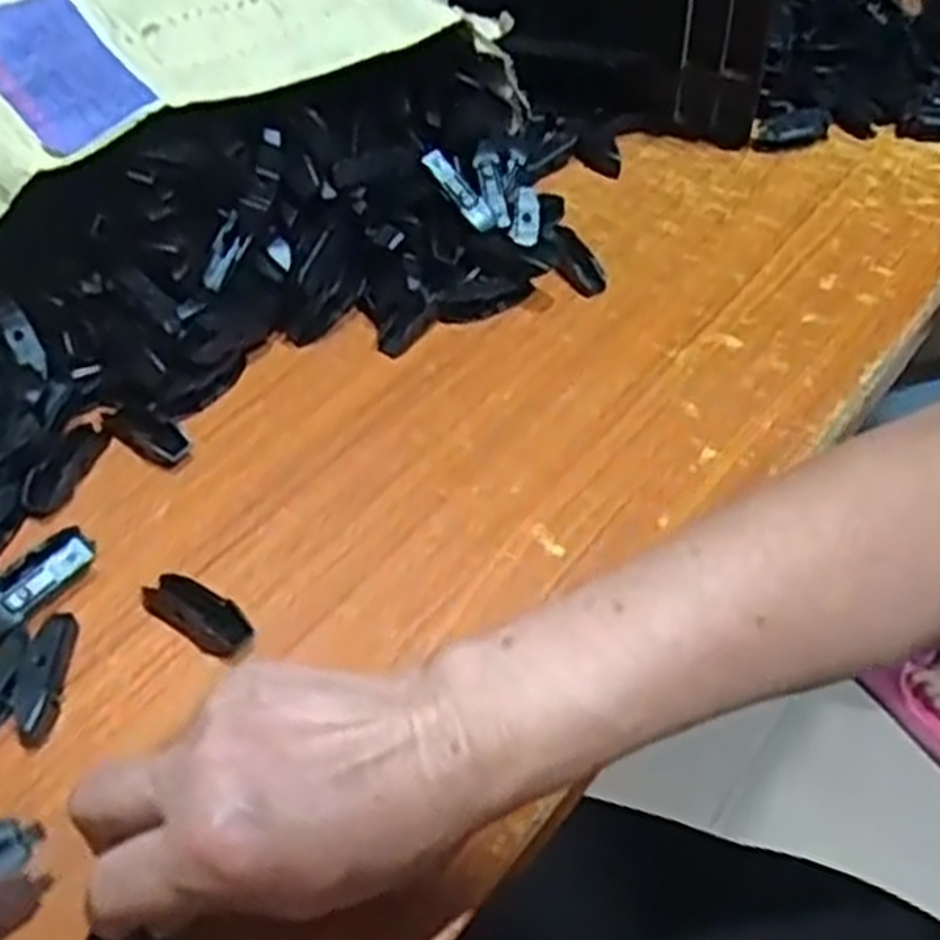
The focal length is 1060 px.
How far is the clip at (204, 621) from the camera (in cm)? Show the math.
Opposite edges: (157, 581), (247, 646)
Physical size ≈ 4.6 cm
Size in pixels = √((247 - 157)² + (646 - 581)²) = 111 px
Distance = focal length × physical size / size in pixels = 1060 × 4.6 / 111 = 43.9 cm
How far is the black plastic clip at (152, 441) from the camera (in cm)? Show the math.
Opposite edges: (106, 412), (182, 463)
Physical size ≈ 4.3 cm
Size in pixels = √((182 - 106)² + (463 - 412)²) = 92 px
Distance = focal length × physical size / size in pixels = 1060 × 4.3 / 92 = 49.5 cm
